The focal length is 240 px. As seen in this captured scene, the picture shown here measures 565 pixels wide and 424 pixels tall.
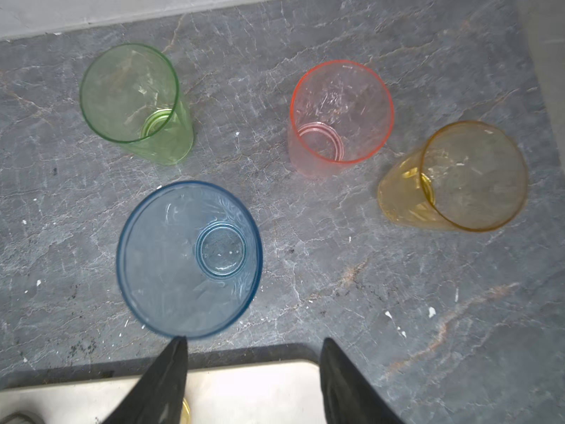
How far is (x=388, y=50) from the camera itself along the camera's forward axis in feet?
1.040

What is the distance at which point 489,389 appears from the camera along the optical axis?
281mm

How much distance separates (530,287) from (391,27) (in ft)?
1.072

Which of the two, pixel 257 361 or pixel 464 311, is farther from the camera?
pixel 464 311

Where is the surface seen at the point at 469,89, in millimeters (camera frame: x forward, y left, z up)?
(322, -223, 139)

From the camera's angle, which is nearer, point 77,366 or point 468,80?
point 77,366

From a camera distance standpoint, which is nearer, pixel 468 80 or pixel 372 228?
pixel 372 228

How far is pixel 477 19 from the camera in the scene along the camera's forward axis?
33.5 centimetres

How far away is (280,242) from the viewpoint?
274mm

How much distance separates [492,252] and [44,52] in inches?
23.09

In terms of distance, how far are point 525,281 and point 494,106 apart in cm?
19.2

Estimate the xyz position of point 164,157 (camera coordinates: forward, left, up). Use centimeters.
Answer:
(23.1, 12.2, 5.2)

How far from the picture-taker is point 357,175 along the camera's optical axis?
0.294 metres

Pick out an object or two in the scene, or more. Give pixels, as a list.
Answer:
- blue glass (186, 257)

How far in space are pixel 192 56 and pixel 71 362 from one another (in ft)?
1.193

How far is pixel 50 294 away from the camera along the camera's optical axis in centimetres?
23.7

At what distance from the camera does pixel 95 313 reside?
0.241m

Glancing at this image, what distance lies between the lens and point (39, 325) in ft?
0.761
